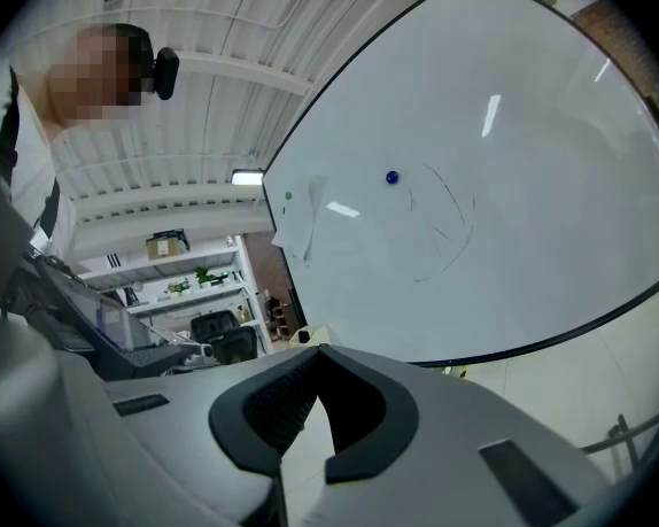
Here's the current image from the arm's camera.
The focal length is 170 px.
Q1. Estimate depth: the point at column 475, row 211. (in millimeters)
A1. roughly 286 mm

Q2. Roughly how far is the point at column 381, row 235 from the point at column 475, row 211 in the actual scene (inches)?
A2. roughly 8.9 in

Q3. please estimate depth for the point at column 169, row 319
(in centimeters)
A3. roughly 219.5 cm

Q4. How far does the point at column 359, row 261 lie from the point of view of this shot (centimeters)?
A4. roughly 49.5 cm

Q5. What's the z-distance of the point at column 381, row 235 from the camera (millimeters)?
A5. roughly 440 mm

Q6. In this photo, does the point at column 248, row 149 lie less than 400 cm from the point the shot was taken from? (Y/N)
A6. Y

